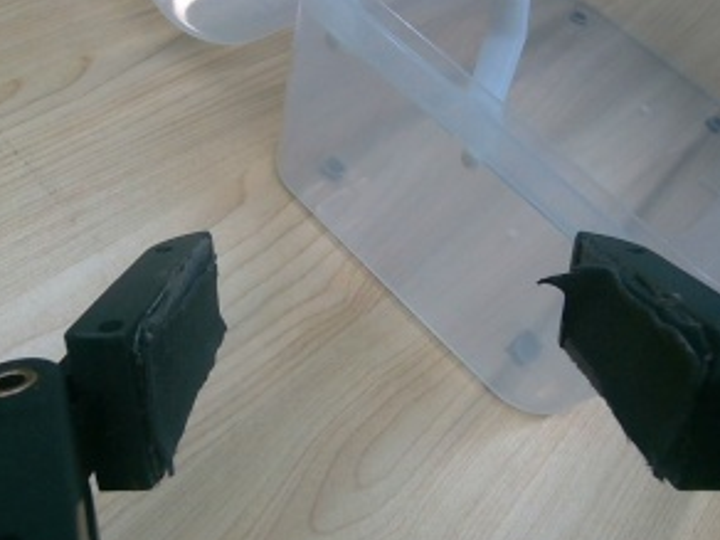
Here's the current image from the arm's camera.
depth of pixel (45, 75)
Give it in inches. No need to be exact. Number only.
10
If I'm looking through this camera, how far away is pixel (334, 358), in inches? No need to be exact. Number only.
8
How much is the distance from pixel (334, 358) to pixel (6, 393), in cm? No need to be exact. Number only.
15
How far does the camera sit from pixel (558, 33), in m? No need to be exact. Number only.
0.37
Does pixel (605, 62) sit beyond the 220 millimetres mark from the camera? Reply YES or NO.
YES
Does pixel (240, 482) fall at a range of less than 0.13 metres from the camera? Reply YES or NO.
NO
